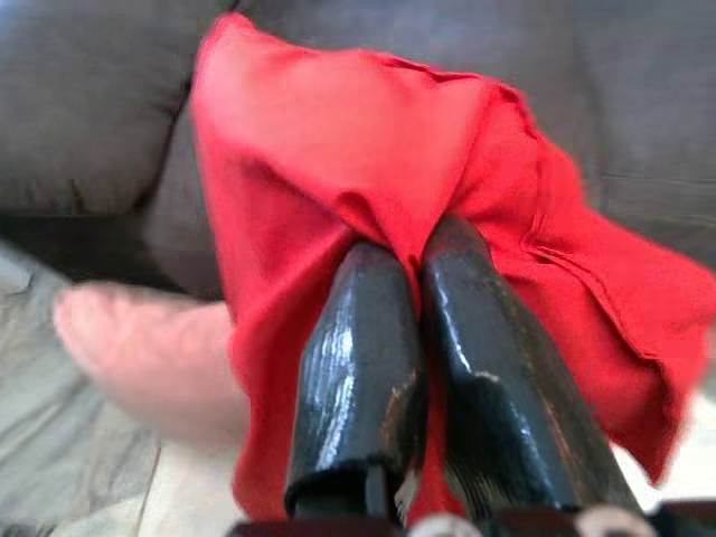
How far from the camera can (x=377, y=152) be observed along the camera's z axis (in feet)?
0.31

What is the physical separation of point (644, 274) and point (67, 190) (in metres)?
0.48

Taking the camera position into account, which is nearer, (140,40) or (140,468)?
(140,40)

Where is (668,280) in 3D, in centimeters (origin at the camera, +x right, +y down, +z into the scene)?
(7.0, 0.4, 10.3)

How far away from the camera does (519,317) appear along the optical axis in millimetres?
61

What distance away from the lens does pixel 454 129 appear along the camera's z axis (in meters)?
0.11

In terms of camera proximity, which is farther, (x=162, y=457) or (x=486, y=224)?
(x=162, y=457)

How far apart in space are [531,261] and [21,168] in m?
0.47

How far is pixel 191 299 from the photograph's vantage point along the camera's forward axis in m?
0.59

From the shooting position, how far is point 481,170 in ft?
0.34

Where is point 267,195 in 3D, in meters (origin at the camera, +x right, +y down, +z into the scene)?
(-0.022, -0.016, 0.111)

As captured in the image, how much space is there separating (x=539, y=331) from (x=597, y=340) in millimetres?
44

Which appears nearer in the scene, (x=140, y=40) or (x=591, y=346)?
(x=591, y=346)

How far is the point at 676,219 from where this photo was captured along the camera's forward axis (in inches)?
16.08

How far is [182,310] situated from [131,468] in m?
0.40

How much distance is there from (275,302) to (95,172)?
1.392ft

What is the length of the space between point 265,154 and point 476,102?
5.4cm

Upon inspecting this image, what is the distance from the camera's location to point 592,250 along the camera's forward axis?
11.2 cm

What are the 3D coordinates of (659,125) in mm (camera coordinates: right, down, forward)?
(276, -126, 417)

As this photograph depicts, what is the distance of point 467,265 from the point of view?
6.6 cm

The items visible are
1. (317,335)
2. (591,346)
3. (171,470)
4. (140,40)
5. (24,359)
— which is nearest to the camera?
(317,335)

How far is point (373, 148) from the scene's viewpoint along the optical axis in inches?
3.77

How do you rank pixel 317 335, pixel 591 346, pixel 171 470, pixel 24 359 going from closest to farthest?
pixel 317 335
pixel 591 346
pixel 171 470
pixel 24 359
